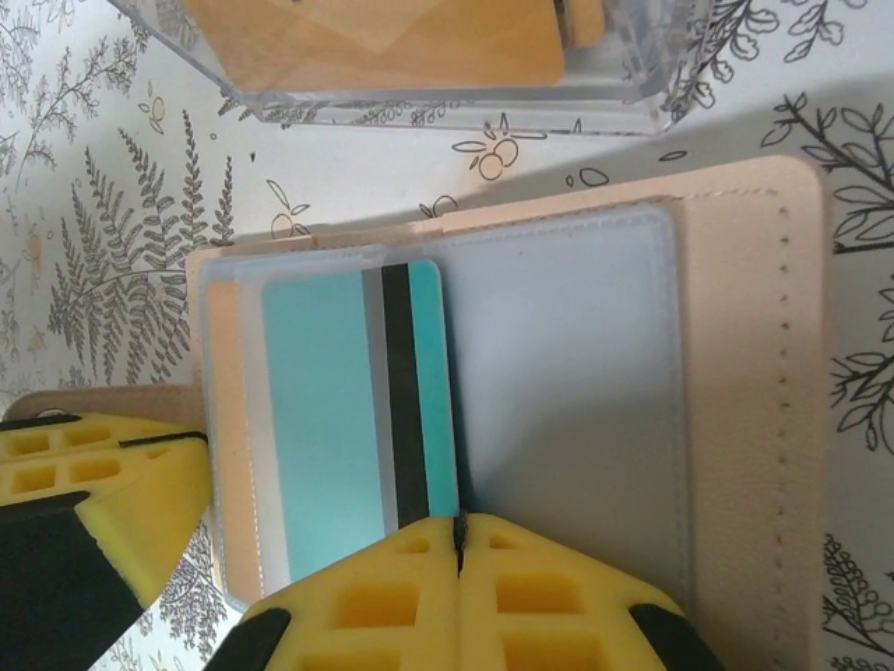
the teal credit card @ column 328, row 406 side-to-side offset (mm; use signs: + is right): -26
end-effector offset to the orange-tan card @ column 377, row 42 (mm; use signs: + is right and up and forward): [-14, +78, +37]
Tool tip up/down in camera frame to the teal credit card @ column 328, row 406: up
